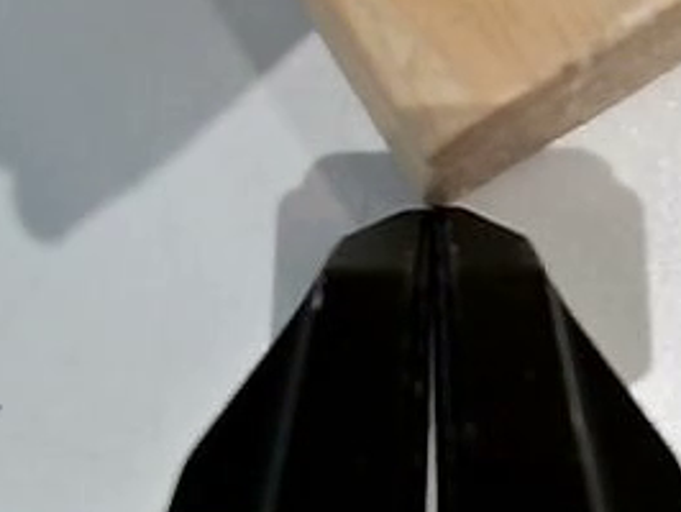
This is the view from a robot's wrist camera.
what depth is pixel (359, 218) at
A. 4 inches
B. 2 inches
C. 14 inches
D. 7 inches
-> A
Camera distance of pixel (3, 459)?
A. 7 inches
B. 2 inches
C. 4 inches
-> C
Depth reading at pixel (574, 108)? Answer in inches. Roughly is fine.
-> 4 inches
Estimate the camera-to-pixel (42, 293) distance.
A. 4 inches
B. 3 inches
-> A
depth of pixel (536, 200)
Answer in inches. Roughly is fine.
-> 4 inches
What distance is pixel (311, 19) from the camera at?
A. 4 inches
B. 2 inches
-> A
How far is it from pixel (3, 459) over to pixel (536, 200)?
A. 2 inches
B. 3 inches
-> B
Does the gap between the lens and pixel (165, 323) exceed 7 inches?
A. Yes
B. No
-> B
